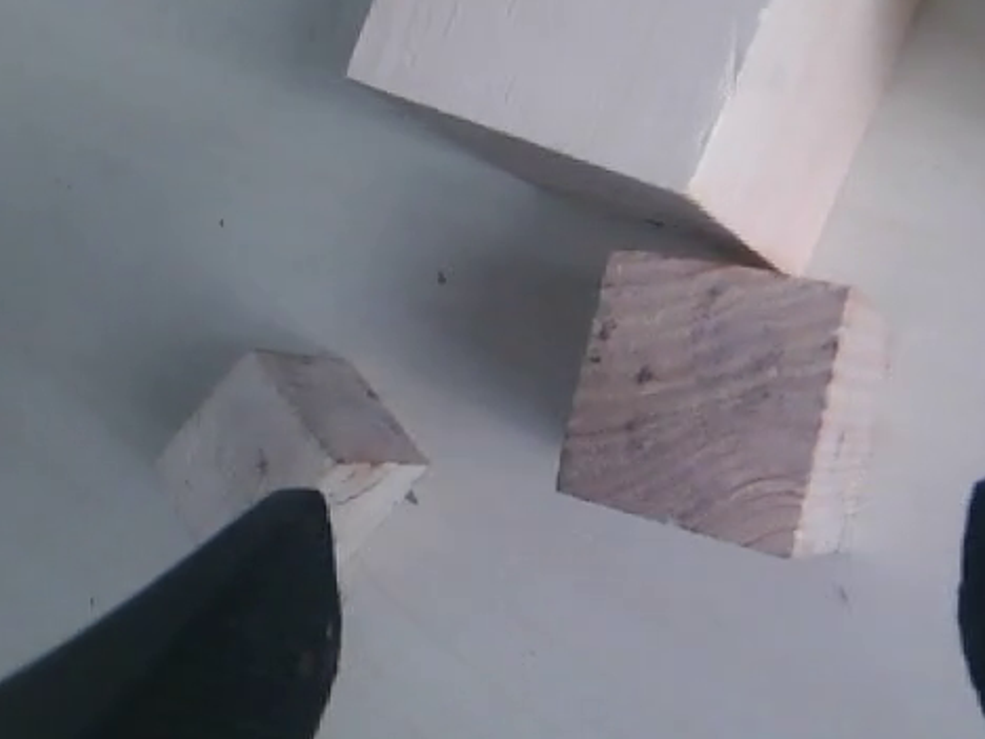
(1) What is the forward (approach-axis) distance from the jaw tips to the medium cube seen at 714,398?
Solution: 7.0 centimeters.
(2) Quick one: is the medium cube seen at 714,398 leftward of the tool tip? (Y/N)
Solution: N.
